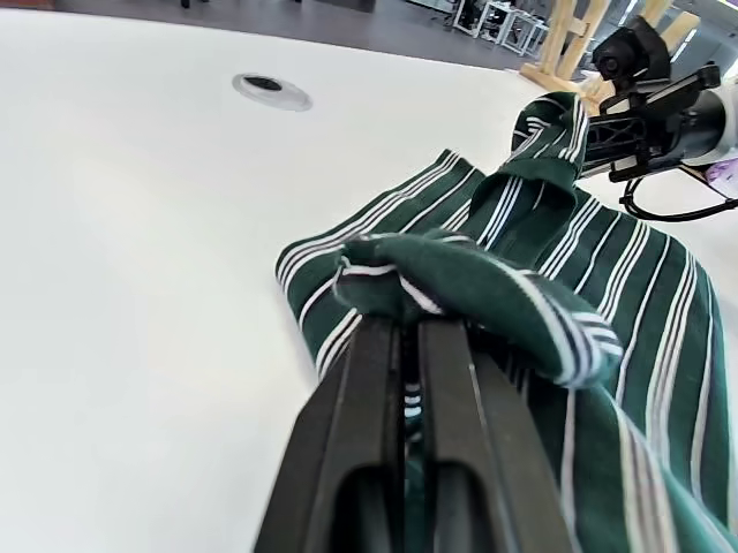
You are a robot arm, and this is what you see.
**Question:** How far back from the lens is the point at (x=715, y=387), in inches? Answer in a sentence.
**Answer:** From the viewpoint of this photo, the point at (x=715, y=387) is 8.6 in away.

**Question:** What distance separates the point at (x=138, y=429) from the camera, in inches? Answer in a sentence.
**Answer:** The point at (x=138, y=429) lies at roughly 5.2 in from the camera.

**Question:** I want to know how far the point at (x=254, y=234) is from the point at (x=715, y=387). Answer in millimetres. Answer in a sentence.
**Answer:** The segment joining the point at (x=254, y=234) and the point at (x=715, y=387) has a length of 311 mm.

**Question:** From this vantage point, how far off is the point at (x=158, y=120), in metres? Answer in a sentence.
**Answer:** The estimated depth of the point at (x=158, y=120) from the camera is 0.285 m.

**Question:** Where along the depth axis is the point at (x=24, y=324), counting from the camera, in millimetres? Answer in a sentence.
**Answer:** The camera sees the point at (x=24, y=324) at a depth of 144 mm.

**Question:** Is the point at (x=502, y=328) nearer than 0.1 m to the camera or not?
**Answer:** yep

